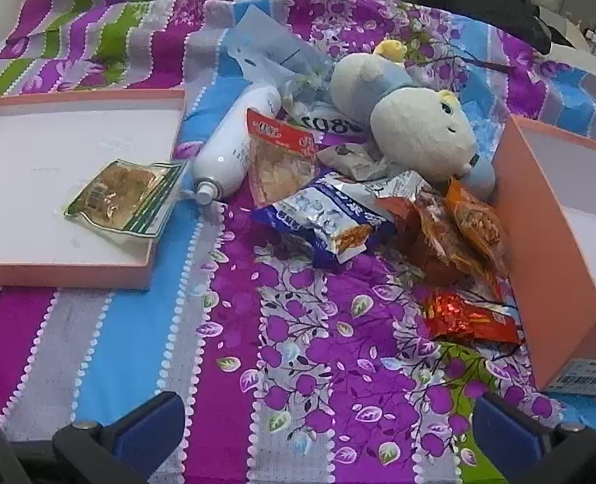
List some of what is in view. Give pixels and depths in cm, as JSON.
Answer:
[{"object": "purple-striped floral bedspread", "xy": [318, 347], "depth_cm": 39.8}, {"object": "white spray bottle", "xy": [233, 146], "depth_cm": 51.7}, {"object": "red foil packet", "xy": [474, 315], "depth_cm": 43.0}, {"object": "shallow pink cardboard lid", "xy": [17, 271], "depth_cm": 37.8}, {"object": "blue-and-white foil packet", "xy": [323, 218], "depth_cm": 46.2}, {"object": "grey-and-blue plush toy", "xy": [418, 122], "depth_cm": 52.1}]

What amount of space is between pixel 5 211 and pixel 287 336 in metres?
0.357

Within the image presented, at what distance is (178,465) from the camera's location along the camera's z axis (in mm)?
295

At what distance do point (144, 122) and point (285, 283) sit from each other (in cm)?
34.0

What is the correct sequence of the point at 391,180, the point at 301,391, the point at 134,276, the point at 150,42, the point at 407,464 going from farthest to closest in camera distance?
the point at 150,42 > the point at 391,180 > the point at 134,276 > the point at 301,391 > the point at 407,464

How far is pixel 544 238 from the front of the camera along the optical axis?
419 mm

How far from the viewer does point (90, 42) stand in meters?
0.755

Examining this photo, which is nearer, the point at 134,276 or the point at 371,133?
the point at 134,276

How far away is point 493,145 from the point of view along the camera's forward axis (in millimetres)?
686

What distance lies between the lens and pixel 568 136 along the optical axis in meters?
0.556

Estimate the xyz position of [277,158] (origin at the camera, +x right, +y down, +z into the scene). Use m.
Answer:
(-0.025, -0.101, 0.558)

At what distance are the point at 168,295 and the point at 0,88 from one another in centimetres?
56.6

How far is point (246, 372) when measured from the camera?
14.14 inches

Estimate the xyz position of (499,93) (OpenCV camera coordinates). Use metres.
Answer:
(0.364, -0.282, 0.774)

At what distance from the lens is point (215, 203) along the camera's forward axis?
49.5 cm

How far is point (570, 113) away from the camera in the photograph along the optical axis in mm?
773

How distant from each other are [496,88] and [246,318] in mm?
654

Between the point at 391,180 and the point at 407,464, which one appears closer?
the point at 407,464
